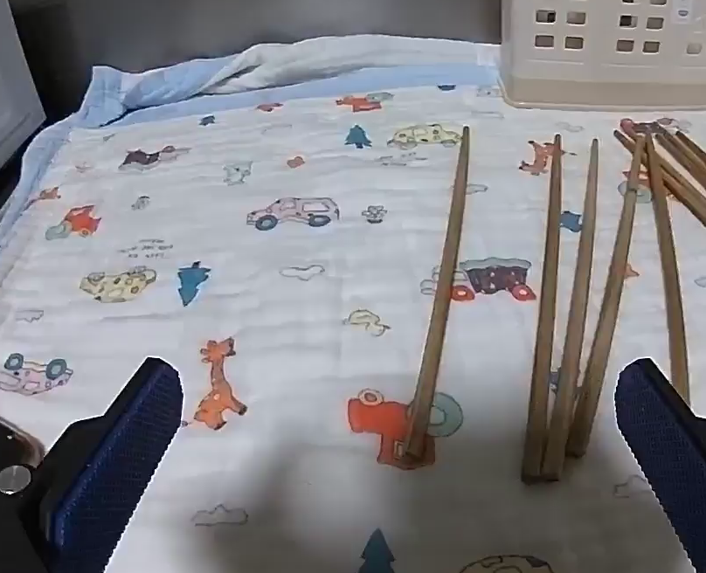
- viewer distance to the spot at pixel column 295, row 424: 0.21 metres
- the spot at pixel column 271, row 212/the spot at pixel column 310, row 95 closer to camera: The spot at pixel column 271, row 212
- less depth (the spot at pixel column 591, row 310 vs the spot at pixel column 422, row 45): The spot at pixel column 591, row 310
